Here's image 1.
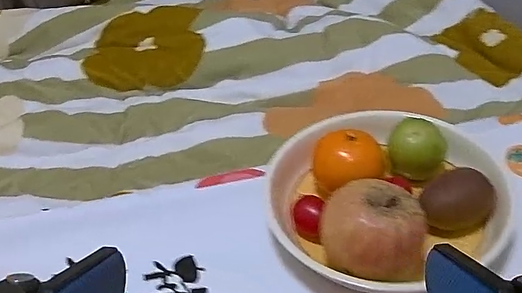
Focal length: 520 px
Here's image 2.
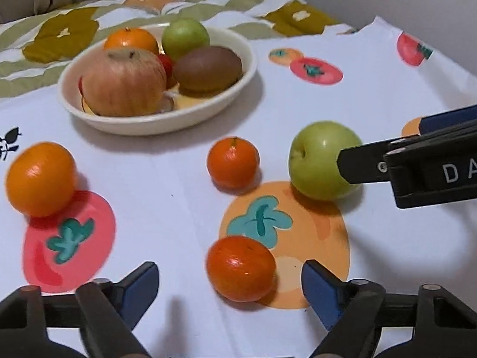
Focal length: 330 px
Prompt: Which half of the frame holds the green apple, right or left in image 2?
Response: Right

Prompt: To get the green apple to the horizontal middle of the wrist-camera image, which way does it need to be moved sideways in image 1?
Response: Left

